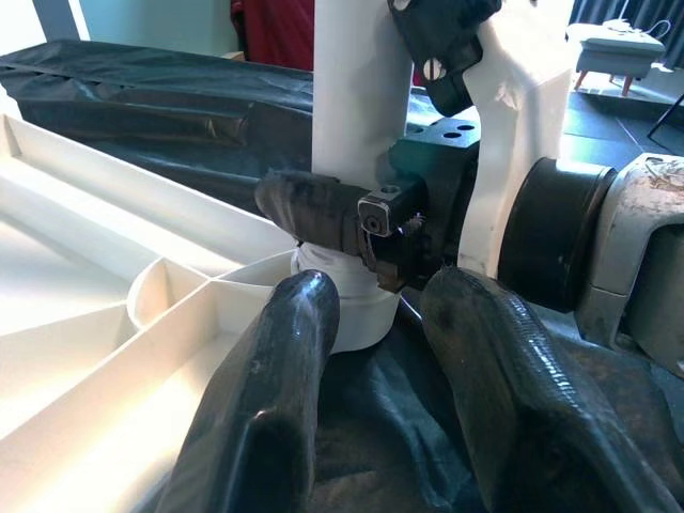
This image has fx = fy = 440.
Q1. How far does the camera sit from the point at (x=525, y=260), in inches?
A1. 4.5 in

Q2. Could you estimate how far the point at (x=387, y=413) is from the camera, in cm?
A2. 16.8 cm

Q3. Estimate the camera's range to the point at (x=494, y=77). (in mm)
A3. 105 mm

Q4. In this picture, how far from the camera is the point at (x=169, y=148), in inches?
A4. 12.9 in

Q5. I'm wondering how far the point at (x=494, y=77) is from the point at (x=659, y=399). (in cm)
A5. 16.7 cm

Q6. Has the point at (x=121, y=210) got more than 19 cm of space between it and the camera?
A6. yep

